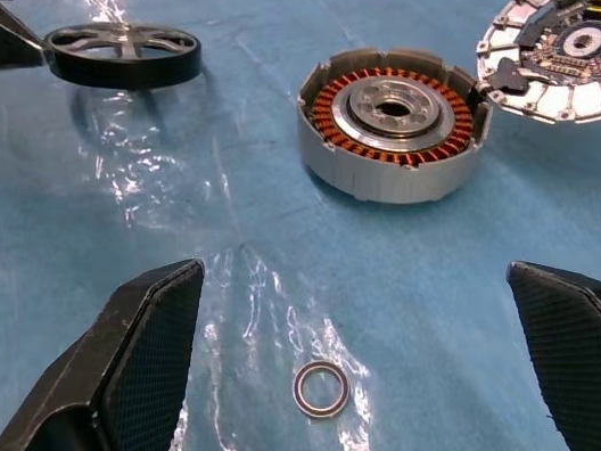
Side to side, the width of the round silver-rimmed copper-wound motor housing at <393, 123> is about 86 mm.
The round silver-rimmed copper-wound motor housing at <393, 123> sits 209 mm from the camera.
